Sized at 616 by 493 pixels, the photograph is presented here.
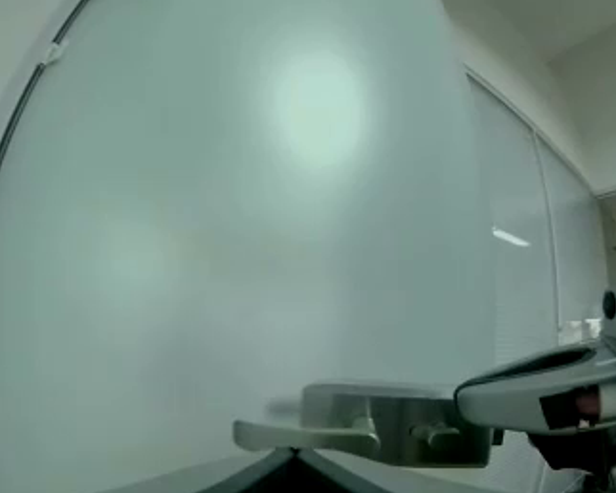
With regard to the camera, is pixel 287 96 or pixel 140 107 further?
pixel 287 96

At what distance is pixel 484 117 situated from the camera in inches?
46.40

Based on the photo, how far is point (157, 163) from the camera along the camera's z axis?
55.2 centimetres

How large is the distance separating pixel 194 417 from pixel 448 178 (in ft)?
3.283

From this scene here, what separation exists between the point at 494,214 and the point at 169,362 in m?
1.188

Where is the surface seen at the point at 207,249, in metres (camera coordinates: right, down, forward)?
(-0.197, 0.001, 0.553)

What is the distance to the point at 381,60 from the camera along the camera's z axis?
0.927 metres

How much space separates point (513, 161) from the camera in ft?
3.997

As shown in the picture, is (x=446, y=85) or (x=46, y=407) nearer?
(x=46, y=407)

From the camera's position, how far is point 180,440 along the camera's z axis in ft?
1.410

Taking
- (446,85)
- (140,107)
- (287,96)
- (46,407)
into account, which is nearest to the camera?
(46,407)

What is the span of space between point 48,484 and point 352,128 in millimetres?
1077

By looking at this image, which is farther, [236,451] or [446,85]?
[446,85]

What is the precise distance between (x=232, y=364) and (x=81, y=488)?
39.8 cm

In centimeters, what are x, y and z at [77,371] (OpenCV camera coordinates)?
(-41.6, 20.4, 39.2)

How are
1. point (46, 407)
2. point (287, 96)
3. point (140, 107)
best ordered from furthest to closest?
point (287, 96) > point (140, 107) > point (46, 407)

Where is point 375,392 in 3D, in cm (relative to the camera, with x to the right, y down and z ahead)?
(5.4, 11.1, 20.0)

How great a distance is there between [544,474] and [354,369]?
162.2 centimetres

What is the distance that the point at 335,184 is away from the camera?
0.724 metres

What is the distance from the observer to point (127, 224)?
499 millimetres

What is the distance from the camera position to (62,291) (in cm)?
42.0

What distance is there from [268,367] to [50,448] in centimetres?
46.4

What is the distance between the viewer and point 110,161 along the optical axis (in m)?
0.511
